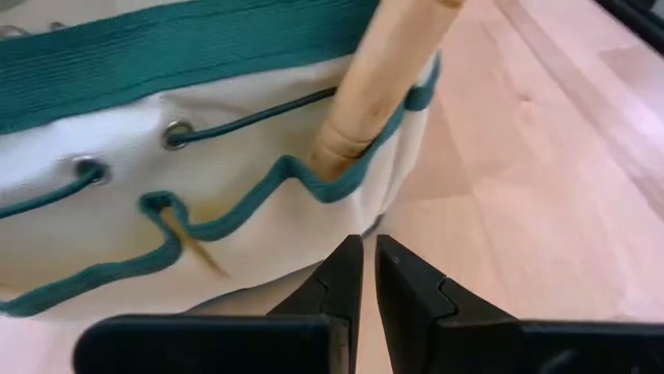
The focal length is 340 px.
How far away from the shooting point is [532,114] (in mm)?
250

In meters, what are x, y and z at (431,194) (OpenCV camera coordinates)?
(0.061, 0.003, 0.214)

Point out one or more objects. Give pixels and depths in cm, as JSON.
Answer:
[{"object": "wooden tool handle", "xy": [384, 84], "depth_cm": 8.3}]

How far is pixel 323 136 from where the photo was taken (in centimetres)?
9.9

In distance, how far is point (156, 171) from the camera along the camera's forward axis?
3.71 inches

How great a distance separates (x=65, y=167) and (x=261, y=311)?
0.393 ft

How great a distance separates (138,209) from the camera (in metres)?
0.099

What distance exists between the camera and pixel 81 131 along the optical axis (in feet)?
0.270

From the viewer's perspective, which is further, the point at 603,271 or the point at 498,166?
the point at 498,166

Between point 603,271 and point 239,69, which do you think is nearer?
point 239,69

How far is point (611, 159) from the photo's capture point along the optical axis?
0.216 meters

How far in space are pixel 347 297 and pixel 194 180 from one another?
0.201ft

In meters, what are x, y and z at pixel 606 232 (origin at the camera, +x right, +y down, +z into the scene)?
(0.151, 0.023, 0.185)

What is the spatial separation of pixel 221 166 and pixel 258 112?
20 millimetres

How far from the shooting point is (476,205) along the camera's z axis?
0.674ft

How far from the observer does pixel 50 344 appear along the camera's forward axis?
0.594 ft

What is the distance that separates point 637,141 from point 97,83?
0.296 metres
